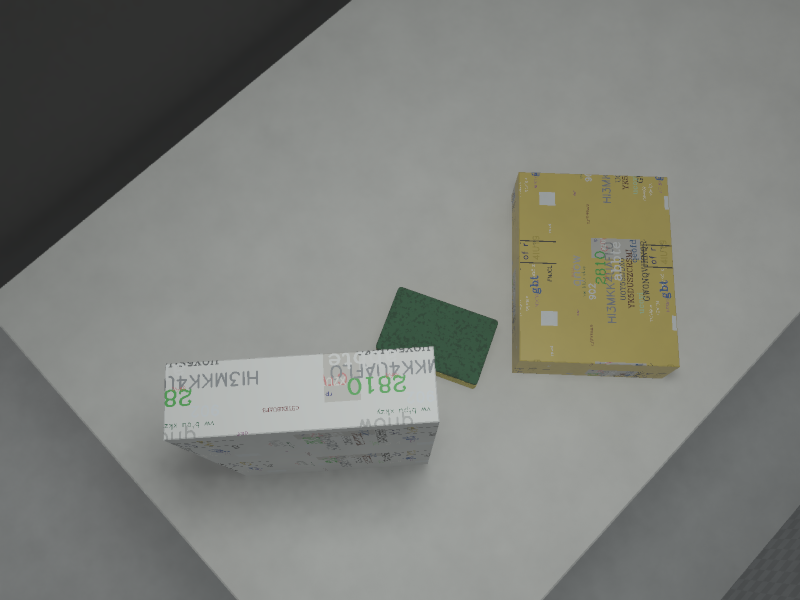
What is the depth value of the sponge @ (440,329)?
83.6 centimetres

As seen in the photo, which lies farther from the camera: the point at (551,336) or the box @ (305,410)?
The point at (551,336)

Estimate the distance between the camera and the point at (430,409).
54.1 centimetres

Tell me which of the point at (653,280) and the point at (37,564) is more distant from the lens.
The point at (37,564)

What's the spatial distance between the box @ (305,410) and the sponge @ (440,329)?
31.7 centimetres

